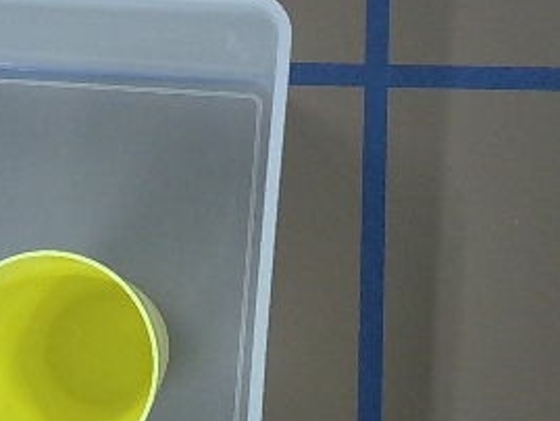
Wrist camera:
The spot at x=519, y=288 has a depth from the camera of 40 cm.
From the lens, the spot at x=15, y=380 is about 39 cm away.
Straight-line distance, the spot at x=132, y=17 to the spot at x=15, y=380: 15 cm.
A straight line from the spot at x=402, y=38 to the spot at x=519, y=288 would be 12 cm long.
